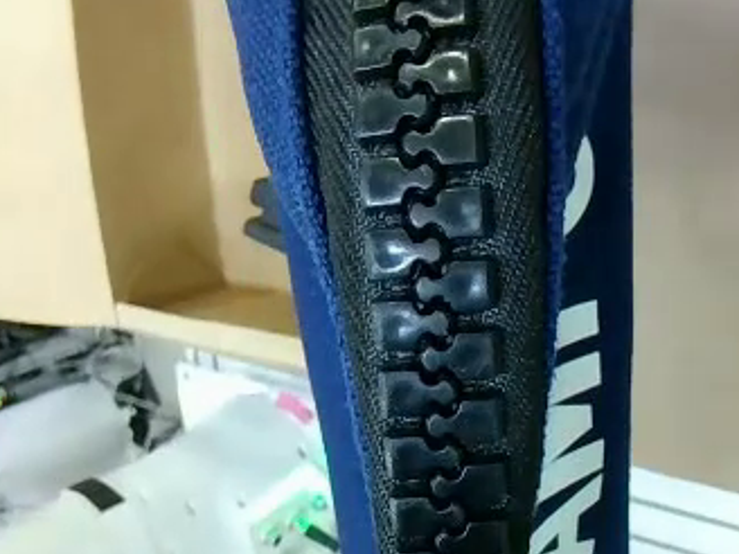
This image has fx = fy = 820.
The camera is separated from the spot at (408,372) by 8.4 cm.
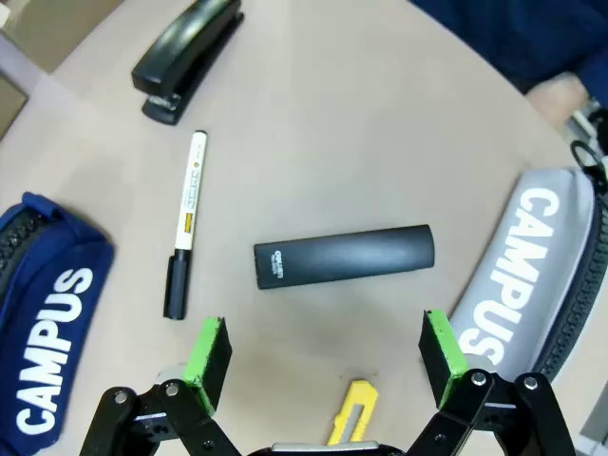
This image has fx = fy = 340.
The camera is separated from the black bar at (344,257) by 21.0 cm.
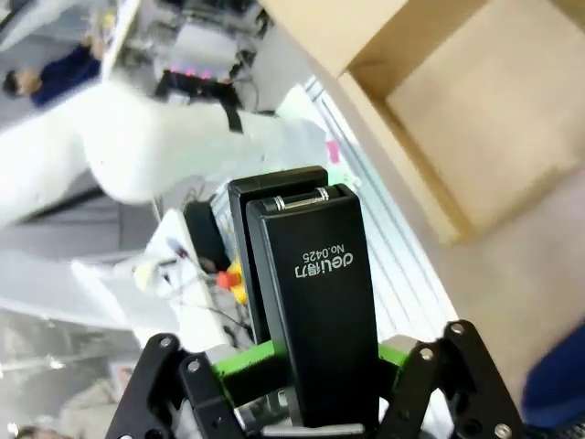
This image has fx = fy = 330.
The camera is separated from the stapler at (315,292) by 9.6 cm.
